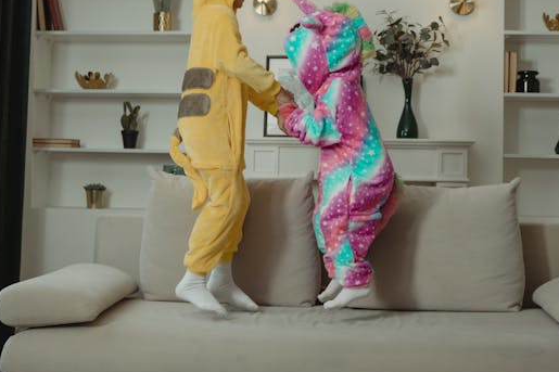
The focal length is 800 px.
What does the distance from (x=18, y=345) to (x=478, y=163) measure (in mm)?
2908

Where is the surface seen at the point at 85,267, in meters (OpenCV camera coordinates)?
(-0.70, 0.29, 2.93)

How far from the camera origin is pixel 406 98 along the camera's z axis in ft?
14.8

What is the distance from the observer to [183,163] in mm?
2788

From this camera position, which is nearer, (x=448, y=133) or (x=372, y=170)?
(x=372, y=170)

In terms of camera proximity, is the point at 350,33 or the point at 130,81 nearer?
the point at 350,33

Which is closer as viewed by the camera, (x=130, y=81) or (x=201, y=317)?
(x=201, y=317)

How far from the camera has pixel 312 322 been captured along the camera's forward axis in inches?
102

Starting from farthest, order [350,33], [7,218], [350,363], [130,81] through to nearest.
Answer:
[130,81], [7,218], [350,33], [350,363]

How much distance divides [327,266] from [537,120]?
8.38 feet

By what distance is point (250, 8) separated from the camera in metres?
4.69

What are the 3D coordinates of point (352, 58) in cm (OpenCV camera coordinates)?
(26, -45, 280)

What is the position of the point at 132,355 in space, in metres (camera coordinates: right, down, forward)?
(-0.44, 0.51, 2.44)

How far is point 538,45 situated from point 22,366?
3569mm

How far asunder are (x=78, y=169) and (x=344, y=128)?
275 centimetres

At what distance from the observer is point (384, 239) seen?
9.51ft

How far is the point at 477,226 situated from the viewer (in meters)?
2.87

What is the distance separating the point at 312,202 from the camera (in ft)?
9.77

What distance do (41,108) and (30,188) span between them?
0.51 m

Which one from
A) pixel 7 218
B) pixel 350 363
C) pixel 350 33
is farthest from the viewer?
pixel 7 218

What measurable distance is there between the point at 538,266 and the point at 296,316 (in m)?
0.96

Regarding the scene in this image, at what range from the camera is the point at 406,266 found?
9.38 feet

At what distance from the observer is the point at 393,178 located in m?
2.78
